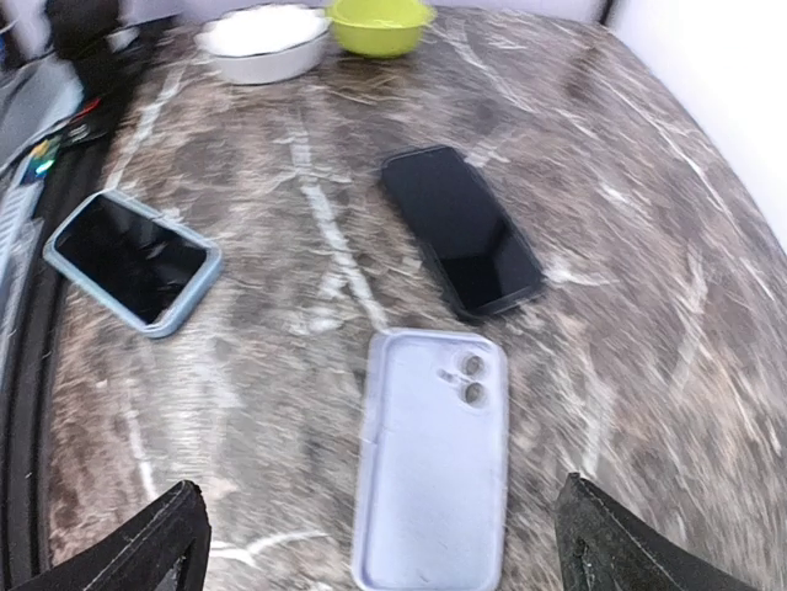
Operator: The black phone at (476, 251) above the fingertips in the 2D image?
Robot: Yes.
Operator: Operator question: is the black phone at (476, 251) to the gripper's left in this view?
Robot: No.
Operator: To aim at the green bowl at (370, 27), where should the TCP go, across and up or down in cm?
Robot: Left 1.3 cm and up 17.2 cm.
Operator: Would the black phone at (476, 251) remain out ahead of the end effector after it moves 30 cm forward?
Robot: No.
